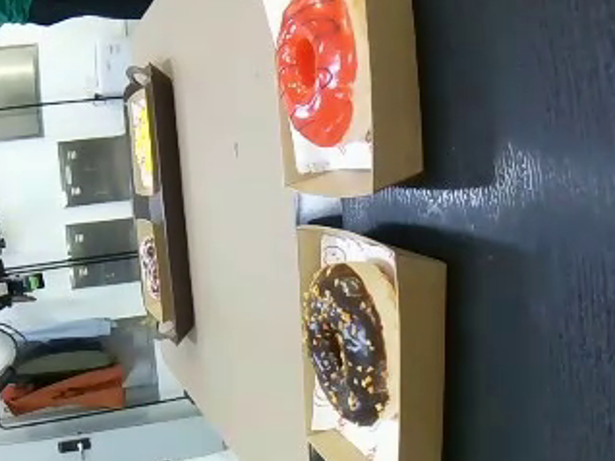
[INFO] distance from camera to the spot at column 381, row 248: 33.9 centimetres
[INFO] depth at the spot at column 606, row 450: 24.0 centimetres
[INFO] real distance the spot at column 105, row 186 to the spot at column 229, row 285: 363.7 centimetres
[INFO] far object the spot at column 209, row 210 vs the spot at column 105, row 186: the spot at column 105, row 186
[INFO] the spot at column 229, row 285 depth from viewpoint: 73.0 centimetres
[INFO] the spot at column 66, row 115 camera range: 408.2 centimetres
